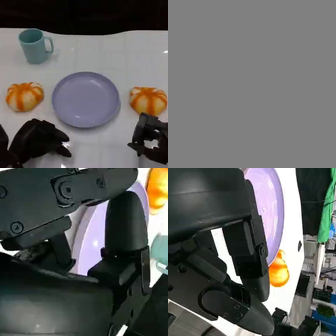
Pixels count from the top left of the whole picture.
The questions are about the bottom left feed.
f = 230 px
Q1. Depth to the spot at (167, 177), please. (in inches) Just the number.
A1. 15.4

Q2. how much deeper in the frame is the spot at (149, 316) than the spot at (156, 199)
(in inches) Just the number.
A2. 18.8

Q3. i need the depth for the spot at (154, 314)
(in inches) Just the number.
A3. 34.7

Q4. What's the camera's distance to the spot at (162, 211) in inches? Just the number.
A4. 20.6

